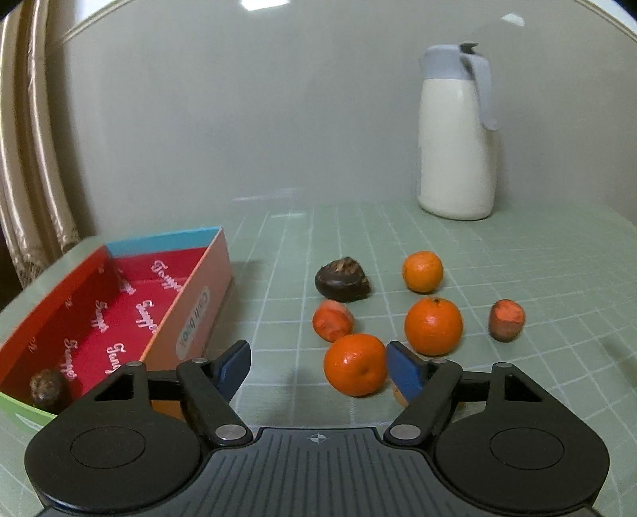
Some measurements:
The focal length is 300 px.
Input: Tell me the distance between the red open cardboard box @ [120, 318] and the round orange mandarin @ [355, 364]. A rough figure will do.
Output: 24 centimeters
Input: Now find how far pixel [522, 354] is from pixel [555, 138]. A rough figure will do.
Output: 53 centimeters
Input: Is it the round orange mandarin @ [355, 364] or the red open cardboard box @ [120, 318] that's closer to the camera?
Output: The round orange mandarin
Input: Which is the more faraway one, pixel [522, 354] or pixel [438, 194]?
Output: Pixel [438, 194]
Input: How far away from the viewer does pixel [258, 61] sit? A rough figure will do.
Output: 41 centimeters
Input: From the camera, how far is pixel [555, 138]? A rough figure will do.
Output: 42 centimeters
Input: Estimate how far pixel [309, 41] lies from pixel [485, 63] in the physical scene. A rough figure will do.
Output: 29 centimeters
